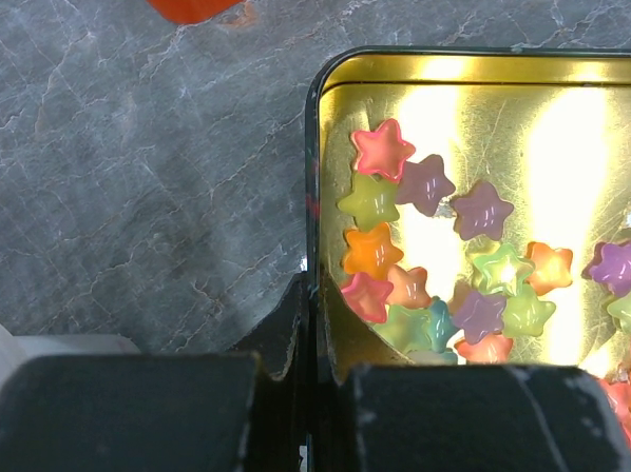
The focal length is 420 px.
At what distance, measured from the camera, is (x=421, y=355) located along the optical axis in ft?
0.505

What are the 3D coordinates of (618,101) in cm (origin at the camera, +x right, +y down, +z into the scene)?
(11.4, -5.1, 15.2)

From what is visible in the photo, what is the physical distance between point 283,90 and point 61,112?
119mm

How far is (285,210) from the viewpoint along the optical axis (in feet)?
0.668

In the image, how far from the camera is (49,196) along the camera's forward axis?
0.219 metres

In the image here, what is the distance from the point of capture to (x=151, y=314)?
0.704 ft

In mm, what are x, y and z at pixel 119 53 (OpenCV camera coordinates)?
(-100, -94, 210)

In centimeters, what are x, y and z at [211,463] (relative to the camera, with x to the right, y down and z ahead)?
(-0.7, 1.6, 3.0)

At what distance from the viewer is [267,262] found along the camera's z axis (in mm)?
206

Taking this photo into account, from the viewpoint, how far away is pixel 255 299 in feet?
0.681

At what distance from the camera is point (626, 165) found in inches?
6.05

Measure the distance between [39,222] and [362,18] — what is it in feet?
0.647

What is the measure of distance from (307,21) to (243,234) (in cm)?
10.8

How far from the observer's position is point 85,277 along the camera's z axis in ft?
0.716

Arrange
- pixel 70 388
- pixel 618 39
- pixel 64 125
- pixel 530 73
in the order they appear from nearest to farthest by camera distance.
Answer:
pixel 70 388 → pixel 530 73 → pixel 618 39 → pixel 64 125

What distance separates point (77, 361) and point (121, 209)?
198 mm

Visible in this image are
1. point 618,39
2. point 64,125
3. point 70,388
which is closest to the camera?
point 70,388

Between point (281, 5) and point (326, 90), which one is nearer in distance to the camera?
point (326, 90)

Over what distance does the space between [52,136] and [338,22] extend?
15.9cm

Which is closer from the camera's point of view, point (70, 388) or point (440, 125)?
point (70, 388)

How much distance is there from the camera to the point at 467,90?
151 millimetres

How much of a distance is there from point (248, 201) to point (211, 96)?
0.056 meters
